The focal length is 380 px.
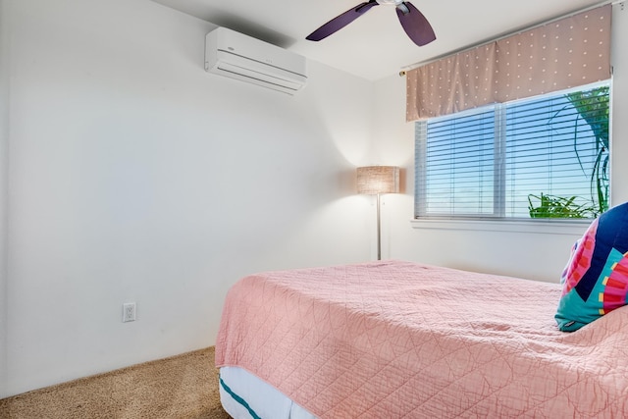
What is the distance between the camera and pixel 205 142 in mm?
2658

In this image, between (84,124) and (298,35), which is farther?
(298,35)

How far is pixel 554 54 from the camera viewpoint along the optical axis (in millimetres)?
2537

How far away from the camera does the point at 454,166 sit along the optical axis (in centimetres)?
325

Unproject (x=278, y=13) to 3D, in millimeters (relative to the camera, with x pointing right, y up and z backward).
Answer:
(-240, 1316, -2539)

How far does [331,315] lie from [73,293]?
5.35 feet

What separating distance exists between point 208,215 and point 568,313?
219cm

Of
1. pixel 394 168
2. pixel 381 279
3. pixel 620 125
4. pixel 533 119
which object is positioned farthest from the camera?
pixel 394 168

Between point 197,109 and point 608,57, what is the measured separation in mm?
2646

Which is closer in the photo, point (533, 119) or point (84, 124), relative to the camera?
point (84, 124)

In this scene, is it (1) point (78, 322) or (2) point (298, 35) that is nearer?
(1) point (78, 322)

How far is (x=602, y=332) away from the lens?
36.9 inches

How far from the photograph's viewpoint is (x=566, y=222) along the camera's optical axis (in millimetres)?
2537

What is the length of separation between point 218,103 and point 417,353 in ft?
7.43

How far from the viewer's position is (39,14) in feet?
6.65

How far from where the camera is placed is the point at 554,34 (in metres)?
2.54

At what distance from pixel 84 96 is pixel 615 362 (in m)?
2.57

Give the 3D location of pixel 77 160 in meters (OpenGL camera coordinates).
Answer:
(-1.33, 0.28, -2.12)

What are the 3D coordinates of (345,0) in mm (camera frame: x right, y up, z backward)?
(198, 1299, -2354)

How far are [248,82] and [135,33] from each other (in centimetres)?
81

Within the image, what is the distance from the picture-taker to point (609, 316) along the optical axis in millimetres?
962

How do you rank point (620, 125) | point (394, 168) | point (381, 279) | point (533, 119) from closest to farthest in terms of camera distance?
point (381, 279), point (620, 125), point (533, 119), point (394, 168)

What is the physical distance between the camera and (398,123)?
3576mm
